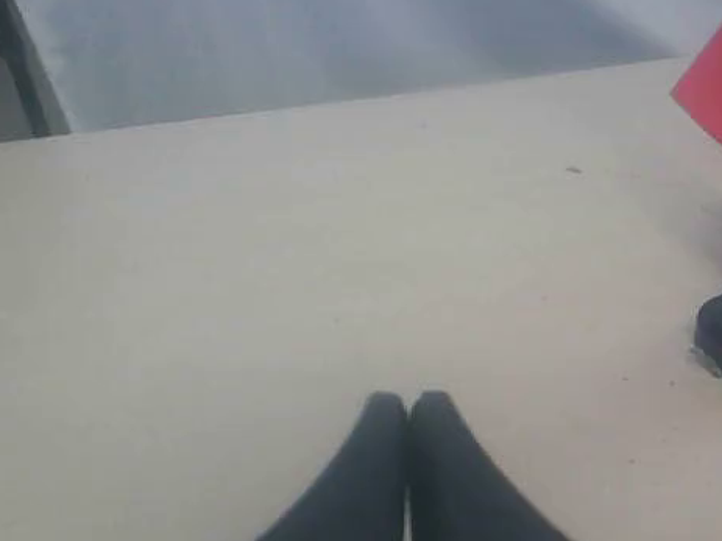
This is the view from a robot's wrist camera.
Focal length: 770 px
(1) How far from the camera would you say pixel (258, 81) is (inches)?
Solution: 38.4 in.
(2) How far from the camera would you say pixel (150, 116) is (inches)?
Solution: 38.1 in.
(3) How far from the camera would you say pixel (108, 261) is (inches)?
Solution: 19.7 in.
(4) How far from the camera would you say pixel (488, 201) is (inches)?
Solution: 21.1 in.
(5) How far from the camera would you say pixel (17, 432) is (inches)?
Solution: 14.9 in.
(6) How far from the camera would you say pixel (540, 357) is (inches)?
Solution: 15.5 in.
